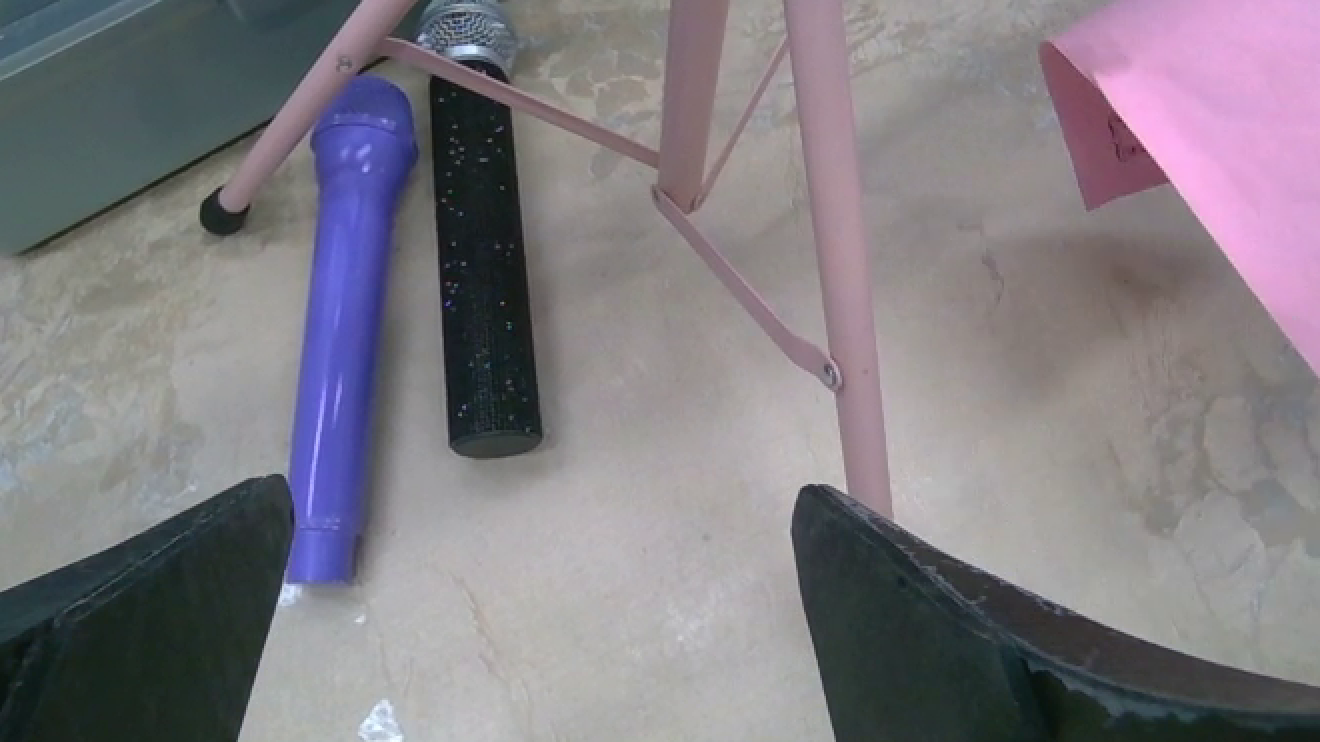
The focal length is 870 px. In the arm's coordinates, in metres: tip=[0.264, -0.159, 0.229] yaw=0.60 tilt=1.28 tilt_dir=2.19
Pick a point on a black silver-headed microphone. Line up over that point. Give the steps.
Black silver-headed microphone: at (469, 37)
Going straight down, the gripper lands at: (591, 651)
Gap right in the picture ≈ -0.056 m
Gap up in the picture ≈ 0.272 m
Picture right, in the arm's axes = (cos(yaw), sin(yaw)) = (cos(0.60), sin(0.60)) = (0.825, 0.565)
Picture up, in the arm's axes = (-sin(yaw), cos(yaw)) = (-0.565, 0.825)
Move = gap right * picture right + gap up * picture up = -0.056 * (0.825, 0.565) + 0.272 * (-0.565, 0.825) = (-0.200, 0.193) m
New position = tip + move = (0.264, -0.159) + (-0.200, 0.193) = (0.064, 0.034) m
Length of the move = sqrt((-0.200)^2 + 0.193^2) = 0.278 m
Lined up before moving (within 0.02 m)? 0.278 >= 0.02, so no
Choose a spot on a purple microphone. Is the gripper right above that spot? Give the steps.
Purple microphone: at (363, 133)
Going straight down, the gripper lands at: (591, 651)
Gap right in the picture ≈ -0.101 m
Gap up in the picture ≈ 0.217 m
Picture right, in the arm's axes = (cos(yaw), sin(yaw)) = (cos(0.60), sin(0.60)) = (0.825, 0.565)
Picture up, in the arm's axes = (-sin(yaw), cos(yaw)) = (-0.565, 0.825)
Move = gap right * picture right + gap up * picture up = -0.101 * (0.825, 0.565) + 0.217 * (-0.565, 0.825) = (-0.206, 0.122) m
New position = tip + move = (0.264, -0.159) + (-0.206, 0.122) = (0.058, -0.037) m
Length of the move = sqrt((-0.206)^2 + 0.122^2) = 0.239 m
Lined up (within 0.02 m)? 0.239 >= 0.02, so no
